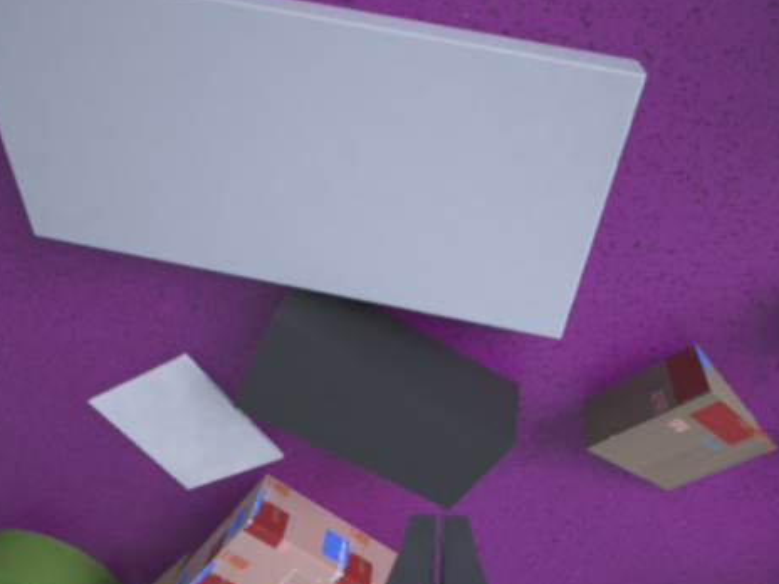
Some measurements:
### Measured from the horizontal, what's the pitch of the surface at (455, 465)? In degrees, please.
0 degrees

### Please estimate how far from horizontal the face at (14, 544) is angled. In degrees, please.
77 degrees

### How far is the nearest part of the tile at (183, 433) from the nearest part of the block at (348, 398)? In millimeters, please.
40 millimetres

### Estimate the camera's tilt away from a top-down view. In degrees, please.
34 degrees

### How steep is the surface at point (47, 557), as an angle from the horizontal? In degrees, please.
77 degrees

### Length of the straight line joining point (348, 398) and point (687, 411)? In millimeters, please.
134 millimetres

